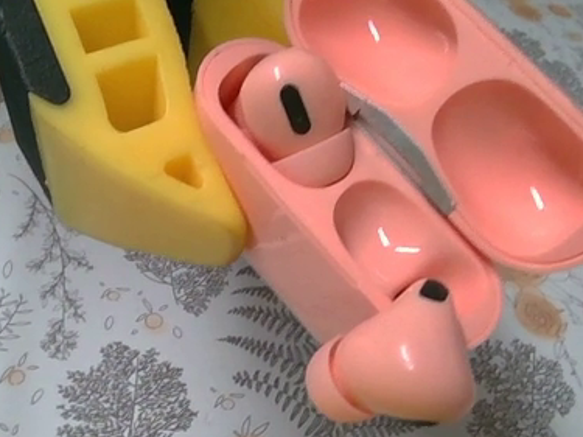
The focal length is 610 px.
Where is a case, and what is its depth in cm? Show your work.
Position in the image: (540, 187)
Endpoints: (271, 284), (510, 44)
Span in pixels = √((510 - 271)² + (284 - 44)²) = 339 px
True span ≈ 4.9 cm
Depth = focal length × true span / span in pixels = 610 × 4.9 / 339 = 8.8 cm
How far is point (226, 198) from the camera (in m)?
0.096
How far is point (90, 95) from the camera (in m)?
0.091
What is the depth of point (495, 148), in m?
0.087
